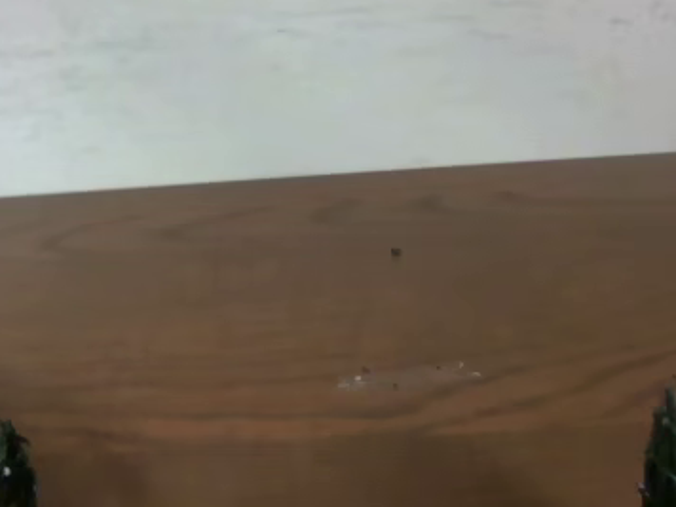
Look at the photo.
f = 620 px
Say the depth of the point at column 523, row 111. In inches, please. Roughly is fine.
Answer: That's 23 in.
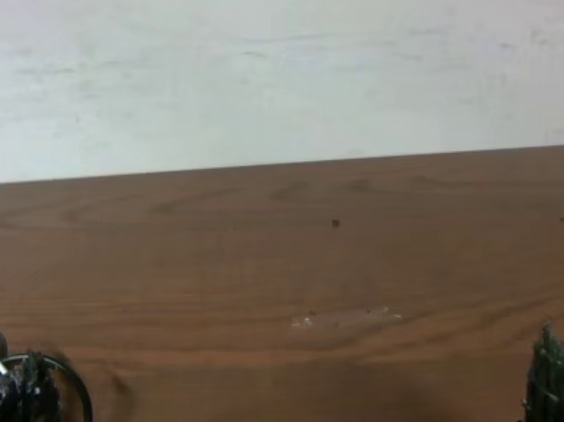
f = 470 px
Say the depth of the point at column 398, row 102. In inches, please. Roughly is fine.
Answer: That's 23 in.
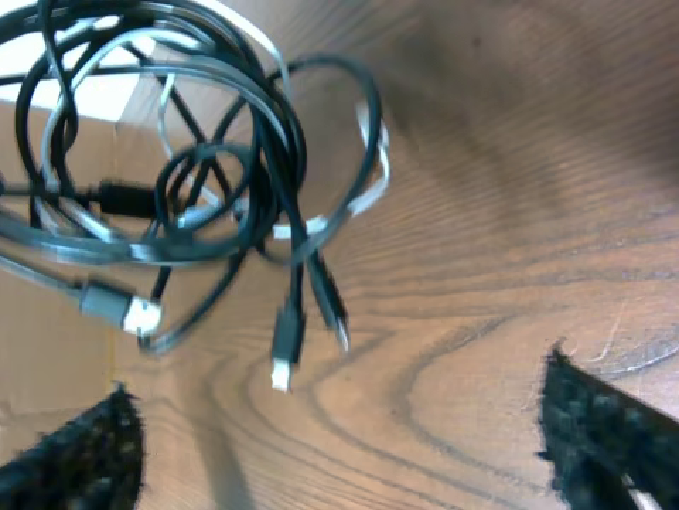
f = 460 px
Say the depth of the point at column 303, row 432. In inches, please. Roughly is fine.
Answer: That's 14 in.
